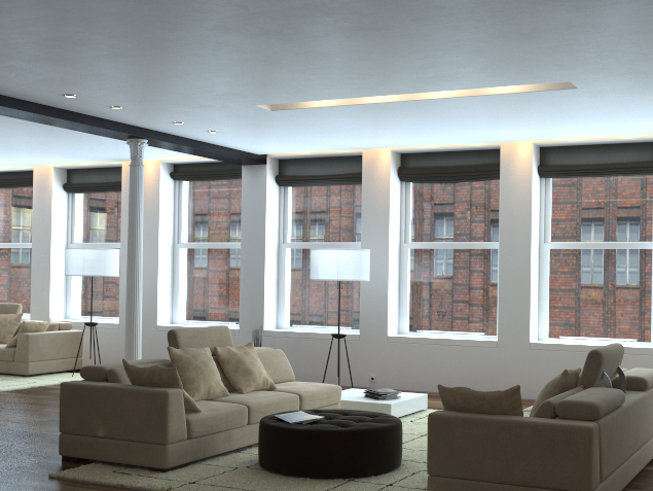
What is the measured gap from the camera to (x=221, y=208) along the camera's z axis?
1313cm

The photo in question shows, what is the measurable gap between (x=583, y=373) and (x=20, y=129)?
284 inches

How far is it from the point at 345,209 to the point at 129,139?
3106 mm

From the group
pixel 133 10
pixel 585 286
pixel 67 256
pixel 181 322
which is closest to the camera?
pixel 133 10

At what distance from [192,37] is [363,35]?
1.16 meters

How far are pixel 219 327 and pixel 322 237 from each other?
427cm

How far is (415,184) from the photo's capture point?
1166 centimetres

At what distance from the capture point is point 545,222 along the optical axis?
35.4 feet

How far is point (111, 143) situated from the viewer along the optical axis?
11.5 m

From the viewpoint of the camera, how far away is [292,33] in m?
6.07

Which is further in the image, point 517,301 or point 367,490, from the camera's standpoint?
point 517,301

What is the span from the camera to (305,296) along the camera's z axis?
40.5 feet

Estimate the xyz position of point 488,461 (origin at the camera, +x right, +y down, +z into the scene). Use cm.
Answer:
(95, 126, 525)

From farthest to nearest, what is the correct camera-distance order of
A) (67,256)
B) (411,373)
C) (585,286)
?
(67,256), (411,373), (585,286)

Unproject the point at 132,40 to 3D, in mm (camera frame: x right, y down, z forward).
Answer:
(-1326, -1402, 6415)

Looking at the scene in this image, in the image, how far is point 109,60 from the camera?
7.03 m

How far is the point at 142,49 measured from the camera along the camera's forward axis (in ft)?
21.9

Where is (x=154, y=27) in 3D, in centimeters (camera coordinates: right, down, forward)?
(-111, -141, 605)

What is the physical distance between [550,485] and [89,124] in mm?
6305

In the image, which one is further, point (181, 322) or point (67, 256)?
point (181, 322)

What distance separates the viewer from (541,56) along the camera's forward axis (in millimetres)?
6430

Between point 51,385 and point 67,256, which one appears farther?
point 67,256

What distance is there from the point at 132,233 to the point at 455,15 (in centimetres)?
574
